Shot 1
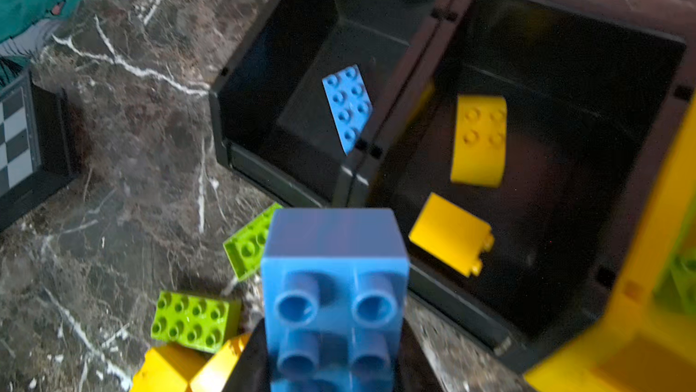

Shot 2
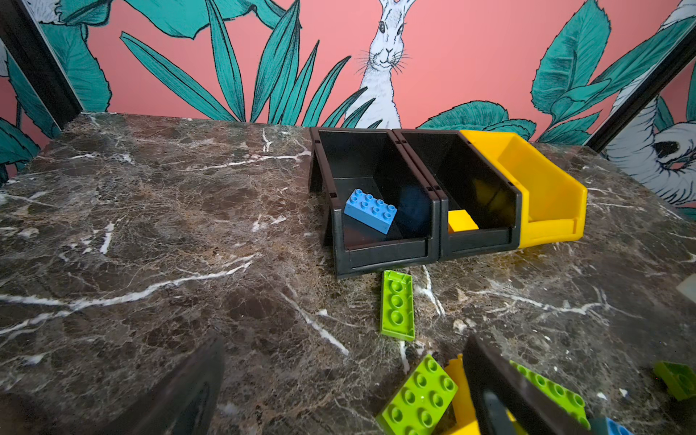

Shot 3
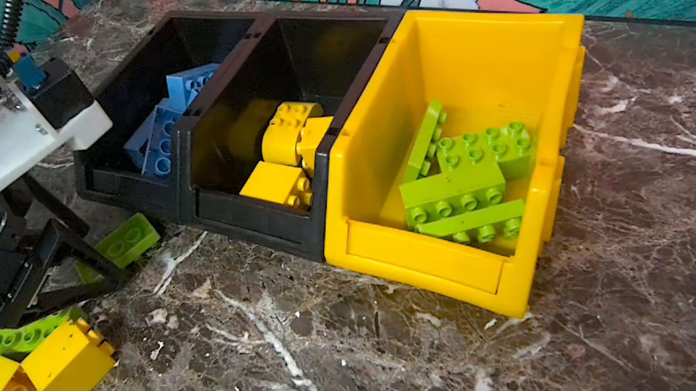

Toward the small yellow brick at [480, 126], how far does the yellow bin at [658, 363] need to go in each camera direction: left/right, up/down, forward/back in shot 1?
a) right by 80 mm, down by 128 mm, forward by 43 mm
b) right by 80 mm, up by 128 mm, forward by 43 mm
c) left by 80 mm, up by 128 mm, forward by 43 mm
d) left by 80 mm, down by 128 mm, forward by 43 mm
c
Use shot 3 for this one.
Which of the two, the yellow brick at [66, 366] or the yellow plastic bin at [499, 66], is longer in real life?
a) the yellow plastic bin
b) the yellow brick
a
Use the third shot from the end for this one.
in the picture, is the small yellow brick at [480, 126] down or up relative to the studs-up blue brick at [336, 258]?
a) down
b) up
b
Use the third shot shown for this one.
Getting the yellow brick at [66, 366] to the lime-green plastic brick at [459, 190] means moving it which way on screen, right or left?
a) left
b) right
b
